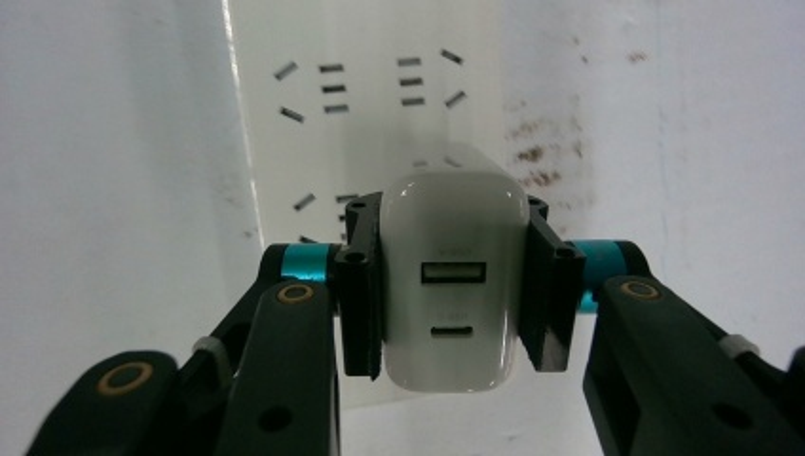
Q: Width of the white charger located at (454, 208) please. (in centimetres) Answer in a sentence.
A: From the image, the width of the white charger located at (454, 208) is estimated at 3.1 cm.
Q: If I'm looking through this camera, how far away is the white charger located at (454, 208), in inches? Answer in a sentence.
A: The distance from the camera to the white charger located at (454, 208) is 3.4 in.
